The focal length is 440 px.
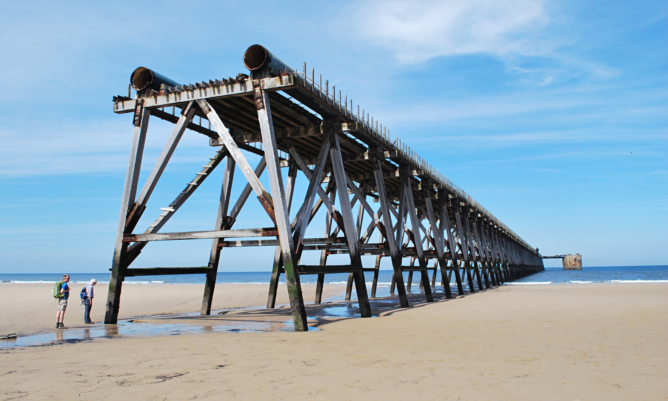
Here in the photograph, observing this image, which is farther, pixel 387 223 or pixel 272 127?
pixel 387 223

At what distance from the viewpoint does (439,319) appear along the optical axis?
1051cm

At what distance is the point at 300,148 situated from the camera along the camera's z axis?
14.1 metres

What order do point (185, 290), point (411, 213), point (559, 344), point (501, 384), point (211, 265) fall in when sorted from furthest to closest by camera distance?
point (185, 290)
point (411, 213)
point (211, 265)
point (559, 344)
point (501, 384)

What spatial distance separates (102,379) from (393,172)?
13537 mm

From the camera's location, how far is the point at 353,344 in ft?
22.5

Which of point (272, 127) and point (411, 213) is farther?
point (411, 213)

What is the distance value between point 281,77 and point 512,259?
147 ft

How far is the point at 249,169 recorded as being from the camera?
30.9 feet

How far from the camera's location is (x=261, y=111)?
30.3ft

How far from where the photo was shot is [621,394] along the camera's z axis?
4.02 m

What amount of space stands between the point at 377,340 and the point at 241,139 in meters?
7.56

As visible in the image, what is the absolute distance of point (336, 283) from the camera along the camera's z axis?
55250 mm

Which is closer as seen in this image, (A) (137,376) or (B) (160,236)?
(A) (137,376)

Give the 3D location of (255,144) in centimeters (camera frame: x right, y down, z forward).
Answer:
(-234, -167, 1312)

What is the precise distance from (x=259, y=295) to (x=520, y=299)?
1305 cm

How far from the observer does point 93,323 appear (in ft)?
36.0

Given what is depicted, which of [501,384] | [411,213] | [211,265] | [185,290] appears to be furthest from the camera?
[185,290]

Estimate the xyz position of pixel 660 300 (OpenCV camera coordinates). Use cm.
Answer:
(1120, 344, 1518)

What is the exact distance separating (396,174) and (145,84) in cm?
928

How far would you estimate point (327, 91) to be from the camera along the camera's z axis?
35.1ft

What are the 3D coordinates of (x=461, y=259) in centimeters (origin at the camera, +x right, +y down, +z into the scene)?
(755, 348, 2619)

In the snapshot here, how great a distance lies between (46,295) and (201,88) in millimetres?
17395
